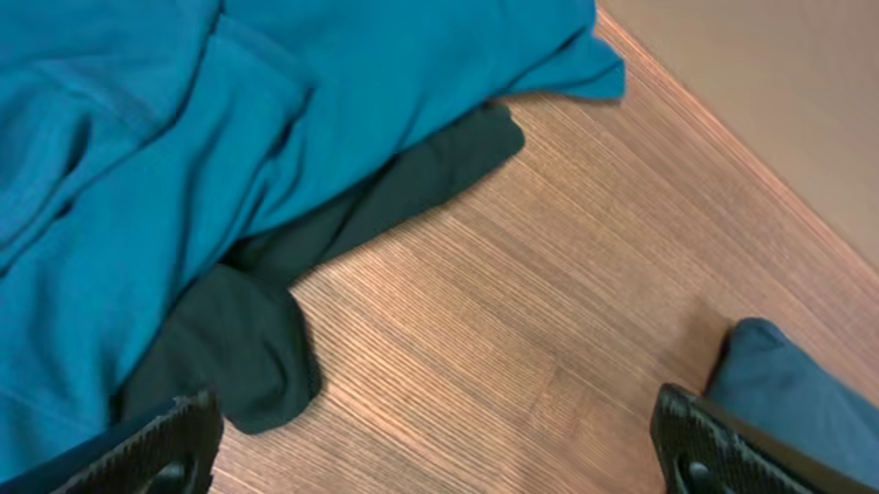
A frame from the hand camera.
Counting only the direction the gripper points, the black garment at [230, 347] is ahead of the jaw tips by 9.6 cm.
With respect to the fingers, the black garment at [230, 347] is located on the left.
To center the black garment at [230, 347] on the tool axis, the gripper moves 9.8 cm left and 6.2 cm down.
